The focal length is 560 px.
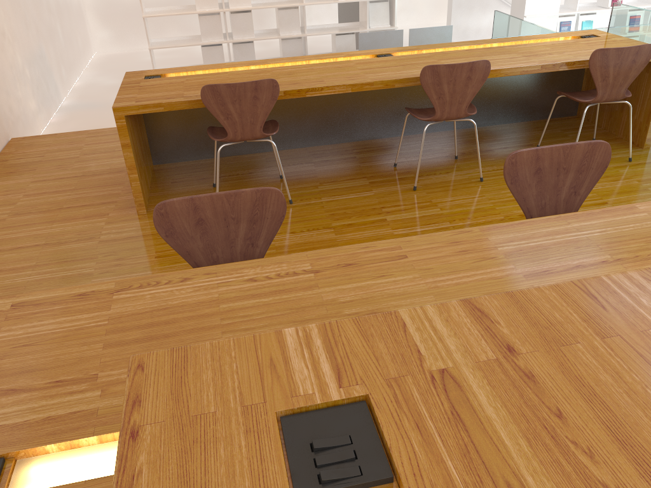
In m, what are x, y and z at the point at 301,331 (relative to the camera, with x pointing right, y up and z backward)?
(-0.03, -0.10, -0.64)

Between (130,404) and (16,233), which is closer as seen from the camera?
(130,404)

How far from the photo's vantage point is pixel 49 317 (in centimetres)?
132

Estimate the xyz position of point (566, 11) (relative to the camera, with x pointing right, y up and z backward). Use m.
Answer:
(3.02, 2.91, -7.07)

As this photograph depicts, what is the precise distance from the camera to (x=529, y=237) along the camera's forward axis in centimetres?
154

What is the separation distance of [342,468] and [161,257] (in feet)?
7.73

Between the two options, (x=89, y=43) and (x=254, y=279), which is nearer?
(x=254, y=279)

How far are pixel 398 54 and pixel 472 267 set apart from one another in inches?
98.8

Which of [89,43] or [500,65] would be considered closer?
[500,65]

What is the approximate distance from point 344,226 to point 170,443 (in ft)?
7.88

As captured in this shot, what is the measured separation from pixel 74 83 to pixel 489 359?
8.77 m

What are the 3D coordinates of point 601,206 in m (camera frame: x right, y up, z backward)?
(1.45, 0.20, -2.96)

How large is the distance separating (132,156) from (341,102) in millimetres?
1483

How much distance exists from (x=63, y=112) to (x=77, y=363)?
6.58 meters

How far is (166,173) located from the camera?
3596 mm

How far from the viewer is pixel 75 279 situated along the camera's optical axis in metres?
2.56

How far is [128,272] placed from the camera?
8.53 ft

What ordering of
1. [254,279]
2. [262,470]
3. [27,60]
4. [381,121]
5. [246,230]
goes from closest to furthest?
[262,470] < [254,279] < [246,230] < [381,121] < [27,60]

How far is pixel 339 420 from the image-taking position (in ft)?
1.75

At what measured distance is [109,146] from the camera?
4.98 metres

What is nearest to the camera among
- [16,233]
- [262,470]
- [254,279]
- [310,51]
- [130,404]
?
[262,470]

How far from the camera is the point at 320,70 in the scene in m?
3.26

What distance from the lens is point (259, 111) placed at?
2.86m
